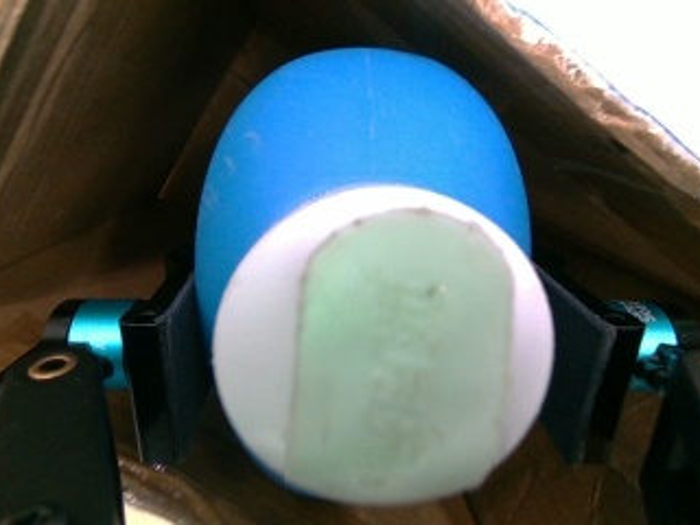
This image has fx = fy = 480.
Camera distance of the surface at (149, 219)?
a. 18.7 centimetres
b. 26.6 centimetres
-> a. 18.7 centimetres
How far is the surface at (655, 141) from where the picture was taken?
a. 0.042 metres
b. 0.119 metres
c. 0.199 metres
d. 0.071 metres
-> d. 0.071 metres
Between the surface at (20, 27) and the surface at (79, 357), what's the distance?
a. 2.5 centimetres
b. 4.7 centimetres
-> b. 4.7 centimetres
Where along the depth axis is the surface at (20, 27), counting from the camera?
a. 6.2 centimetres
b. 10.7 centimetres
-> a. 6.2 centimetres
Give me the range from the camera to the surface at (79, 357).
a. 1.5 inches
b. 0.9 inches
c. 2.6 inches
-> c. 2.6 inches
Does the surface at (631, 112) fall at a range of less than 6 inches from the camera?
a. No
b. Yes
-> b. Yes
